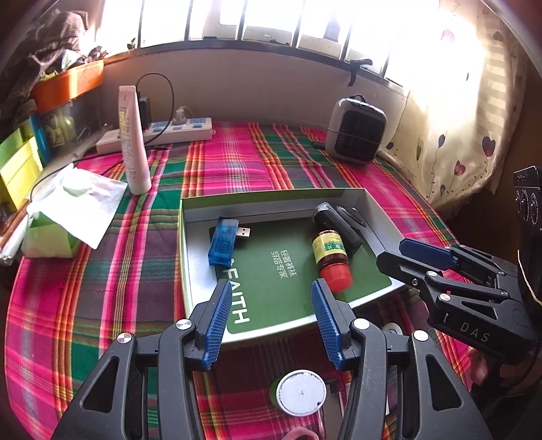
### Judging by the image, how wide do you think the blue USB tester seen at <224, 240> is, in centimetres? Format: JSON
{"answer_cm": 2.3}

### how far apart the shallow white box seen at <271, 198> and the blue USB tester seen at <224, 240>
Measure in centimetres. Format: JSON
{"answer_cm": 7.5}

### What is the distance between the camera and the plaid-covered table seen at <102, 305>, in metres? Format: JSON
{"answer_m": 0.139}

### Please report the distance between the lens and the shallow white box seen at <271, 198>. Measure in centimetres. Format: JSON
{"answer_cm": 23.5}

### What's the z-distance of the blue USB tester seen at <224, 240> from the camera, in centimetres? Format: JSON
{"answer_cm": 19.7}

